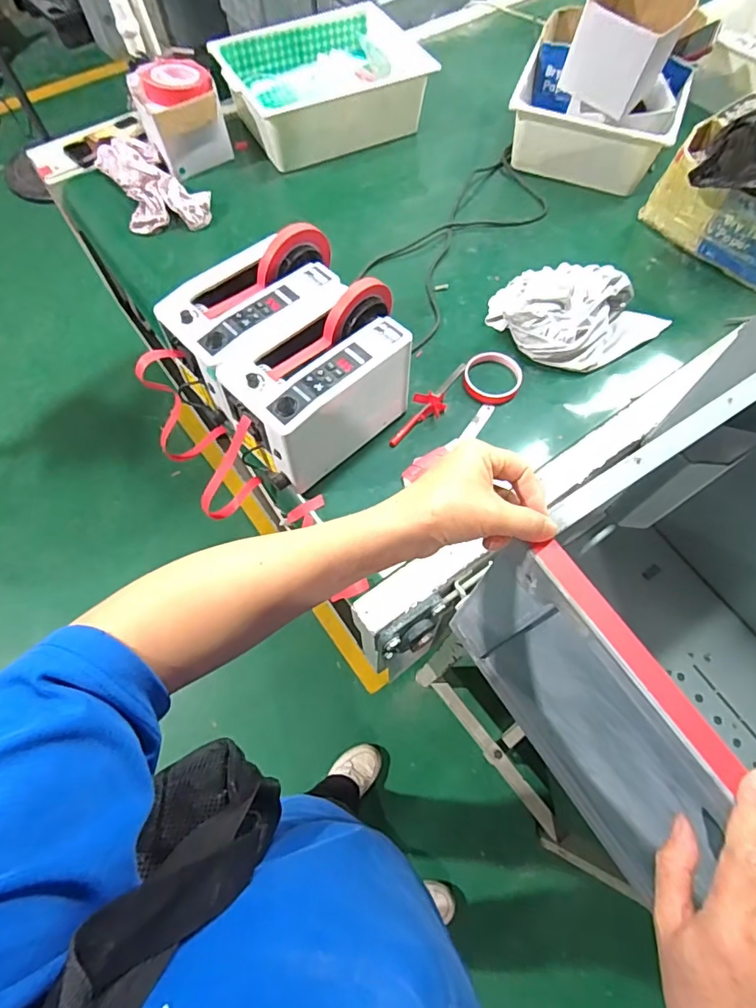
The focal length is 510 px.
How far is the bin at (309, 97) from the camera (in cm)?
102.4
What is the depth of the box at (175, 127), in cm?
94.8
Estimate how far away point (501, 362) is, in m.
0.75
